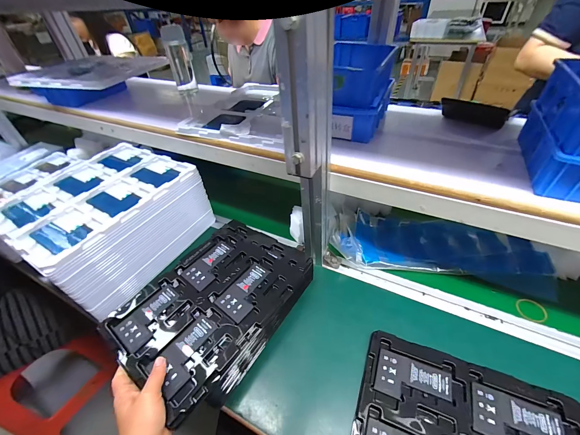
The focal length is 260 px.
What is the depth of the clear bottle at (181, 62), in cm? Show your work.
Edge pixels: (169, 24), (190, 91)
Actual size ≈ 19.3 cm
Size in pixels = sqrt((190 - 169)^2 + (91 - 24)^2) = 70 px
Depth = focal length * actual size / size in pixels = 260 * 19.3 / 70 = 71.7 cm
